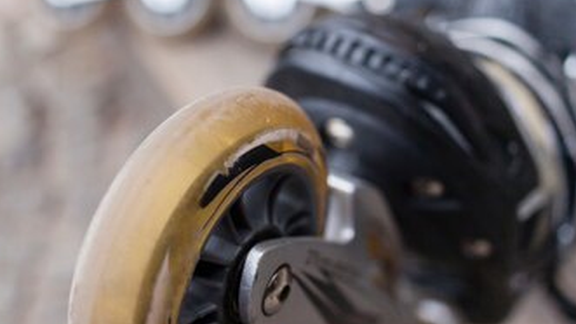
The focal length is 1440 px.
**Which one's nearer, the yellow skate wheel at (x=188, y=260) or the black plastic shell at (x=425, y=150)?**
the yellow skate wheel

**Need depth of the metal skate frame at (x=354, y=295) from the camera. Report lengths in millimeters.**
411 millimeters

**Please report the distance between the lens and the inline skate at (x=352, y=229). Report lengths in millimeters.**
408 millimeters

